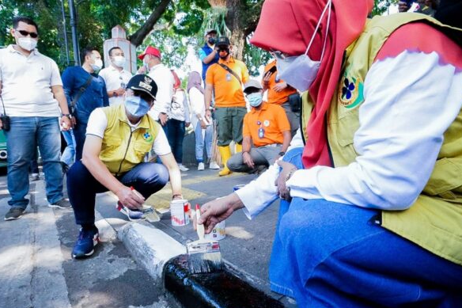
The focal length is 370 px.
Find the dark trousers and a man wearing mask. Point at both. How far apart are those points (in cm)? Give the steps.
Dark trousers: pixel (92, 187), depth ≈ 209.7 cm
Man wearing mask: pixel (28, 113), depth ≈ 277.7 cm
Offset in the image plane ≈ 89.4 cm
Depth offset = 277.7 − 209.7 = 68.0 cm
Distance = √(offset in the image plane² + depth offset²) = √(89.4² + 68.0²) = 112.3 cm
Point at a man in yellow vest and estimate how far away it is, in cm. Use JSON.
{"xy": [121, 161], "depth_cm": 227.7}
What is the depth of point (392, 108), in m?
0.996
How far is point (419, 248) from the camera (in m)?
0.992
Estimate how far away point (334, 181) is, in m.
1.093
